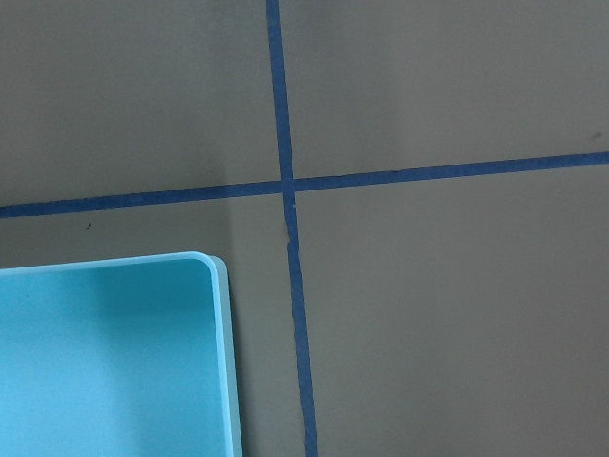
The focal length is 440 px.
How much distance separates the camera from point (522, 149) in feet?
1.191

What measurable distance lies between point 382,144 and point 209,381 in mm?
235

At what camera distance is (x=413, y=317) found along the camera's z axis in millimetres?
362

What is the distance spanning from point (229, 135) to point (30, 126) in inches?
6.15

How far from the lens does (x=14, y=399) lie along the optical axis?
0.349 m

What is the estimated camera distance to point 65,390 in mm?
351

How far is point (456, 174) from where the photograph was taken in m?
0.362

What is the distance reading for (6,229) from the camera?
1.148 ft

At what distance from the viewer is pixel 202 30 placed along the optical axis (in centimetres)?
35.3

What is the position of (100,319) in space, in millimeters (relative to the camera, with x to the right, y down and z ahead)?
(-161, 72, 351)

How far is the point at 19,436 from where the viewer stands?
34.9 cm

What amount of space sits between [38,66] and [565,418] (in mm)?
512

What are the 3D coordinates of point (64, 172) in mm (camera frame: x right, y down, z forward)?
(-189, -44, 351)

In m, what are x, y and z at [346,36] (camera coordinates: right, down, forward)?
(0.034, -0.155, 0.357)

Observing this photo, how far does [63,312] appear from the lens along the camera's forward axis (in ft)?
1.149

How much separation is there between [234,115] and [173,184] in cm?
7.3

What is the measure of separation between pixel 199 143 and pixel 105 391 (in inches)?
8.25

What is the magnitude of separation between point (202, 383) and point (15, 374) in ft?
0.480
